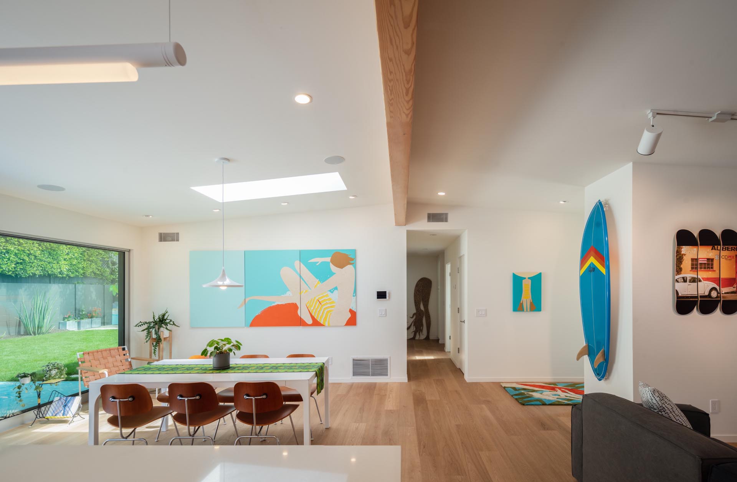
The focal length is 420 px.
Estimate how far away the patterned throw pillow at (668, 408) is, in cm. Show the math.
Edge pixels: (639, 383), (692, 428)
Actual span: about 42.9 cm
Span in pixels = sqrt((692 - 639)^2 + (428 - 383)^2) = 70 px
Depth = focal length * actual span / span in pixels = 420 * 42.9 / 70 = 257.4 cm
